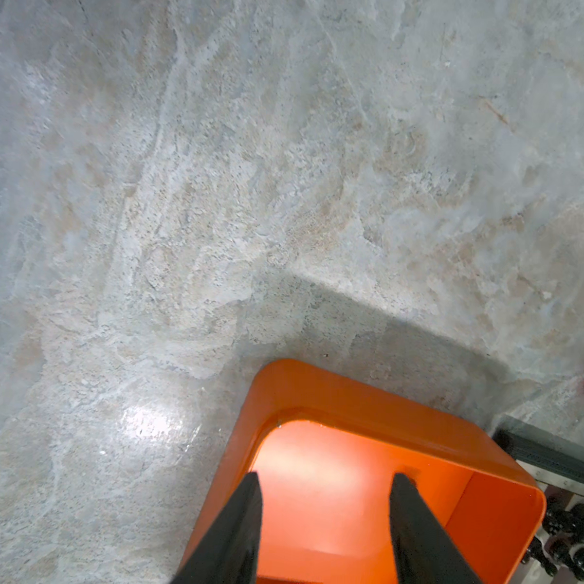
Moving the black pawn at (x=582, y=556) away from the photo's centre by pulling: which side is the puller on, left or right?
right
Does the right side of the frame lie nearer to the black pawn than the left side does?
yes
